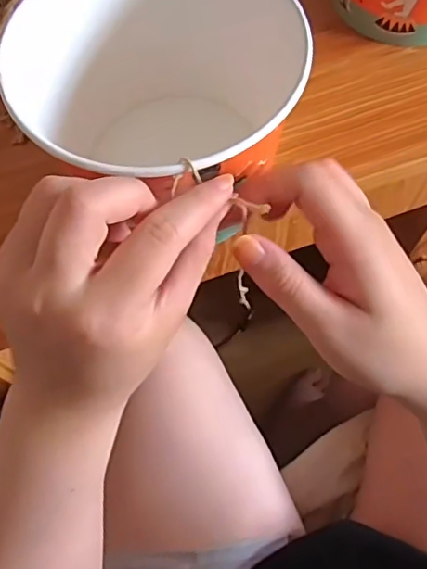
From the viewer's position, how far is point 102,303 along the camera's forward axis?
8.44 inches

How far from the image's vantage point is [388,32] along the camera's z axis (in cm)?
41.7

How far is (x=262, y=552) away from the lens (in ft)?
1.68

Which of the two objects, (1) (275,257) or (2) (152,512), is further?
(2) (152,512)

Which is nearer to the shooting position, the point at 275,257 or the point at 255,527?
the point at 275,257

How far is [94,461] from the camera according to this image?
301 millimetres

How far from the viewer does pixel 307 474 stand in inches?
24.80

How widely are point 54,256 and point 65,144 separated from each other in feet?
0.61

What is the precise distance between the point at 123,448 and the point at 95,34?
0.35m

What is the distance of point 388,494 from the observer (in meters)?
0.56

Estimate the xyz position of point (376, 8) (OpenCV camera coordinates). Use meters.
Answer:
(0.133, -0.225, 0.403)

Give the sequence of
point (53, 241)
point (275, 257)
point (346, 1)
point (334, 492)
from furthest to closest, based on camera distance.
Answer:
point (334, 492), point (346, 1), point (275, 257), point (53, 241)

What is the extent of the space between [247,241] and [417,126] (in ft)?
0.76

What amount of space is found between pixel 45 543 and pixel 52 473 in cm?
4.0

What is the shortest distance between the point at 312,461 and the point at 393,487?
9.8 centimetres

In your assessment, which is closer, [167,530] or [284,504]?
[167,530]

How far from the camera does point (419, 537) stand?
1.781ft

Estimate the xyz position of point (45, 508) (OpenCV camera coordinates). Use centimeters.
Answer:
(-7.9, 10.2, 29.1)

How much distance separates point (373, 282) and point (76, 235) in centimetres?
13.3

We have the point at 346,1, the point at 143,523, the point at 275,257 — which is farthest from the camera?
the point at 143,523

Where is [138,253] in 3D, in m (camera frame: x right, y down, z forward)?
(-0.029, -0.014, 0.216)

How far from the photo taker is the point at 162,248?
21.7 centimetres

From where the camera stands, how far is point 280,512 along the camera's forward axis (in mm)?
543
